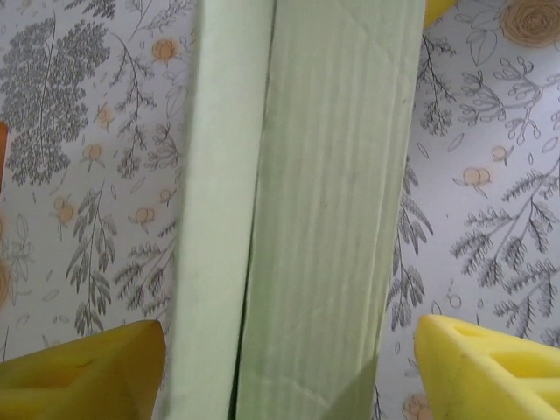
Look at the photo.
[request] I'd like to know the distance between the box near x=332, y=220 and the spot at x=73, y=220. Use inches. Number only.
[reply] 8.8
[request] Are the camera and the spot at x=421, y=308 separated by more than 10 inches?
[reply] no
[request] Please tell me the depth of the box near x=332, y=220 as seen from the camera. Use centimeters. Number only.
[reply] 7.6
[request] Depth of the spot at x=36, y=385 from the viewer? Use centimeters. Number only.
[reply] 6.7
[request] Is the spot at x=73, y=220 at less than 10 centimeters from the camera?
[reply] no
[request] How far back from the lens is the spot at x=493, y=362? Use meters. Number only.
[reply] 0.066
